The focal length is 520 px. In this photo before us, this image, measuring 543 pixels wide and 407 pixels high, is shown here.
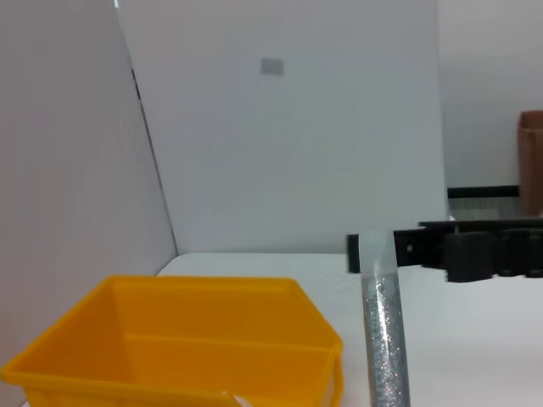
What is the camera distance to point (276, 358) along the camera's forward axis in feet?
1.454

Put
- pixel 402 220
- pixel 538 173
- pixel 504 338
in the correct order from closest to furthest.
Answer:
pixel 504 338 < pixel 402 220 < pixel 538 173

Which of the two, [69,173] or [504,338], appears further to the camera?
[69,173]

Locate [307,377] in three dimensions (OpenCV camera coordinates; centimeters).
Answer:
(3.5, 14.4, 43.4)

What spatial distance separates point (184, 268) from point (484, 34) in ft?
6.921

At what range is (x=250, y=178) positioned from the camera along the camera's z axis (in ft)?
2.383

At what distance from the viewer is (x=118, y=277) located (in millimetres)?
477

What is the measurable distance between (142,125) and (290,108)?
213mm

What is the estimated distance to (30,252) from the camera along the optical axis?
1.757 feet

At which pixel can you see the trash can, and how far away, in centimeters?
(170, 339), 47.3 centimeters

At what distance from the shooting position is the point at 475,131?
2513 millimetres

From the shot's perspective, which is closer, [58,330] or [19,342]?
[58,330]

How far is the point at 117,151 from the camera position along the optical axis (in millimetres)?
672

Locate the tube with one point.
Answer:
(384,339)

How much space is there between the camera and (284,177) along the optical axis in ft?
2.337

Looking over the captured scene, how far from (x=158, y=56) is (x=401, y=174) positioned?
0.356 meters

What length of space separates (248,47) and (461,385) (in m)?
0.453

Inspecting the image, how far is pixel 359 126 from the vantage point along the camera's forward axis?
0.658 metres

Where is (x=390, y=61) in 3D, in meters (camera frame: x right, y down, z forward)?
(0.148, -0.172, 0.618)

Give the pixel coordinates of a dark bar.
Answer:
(475,253)
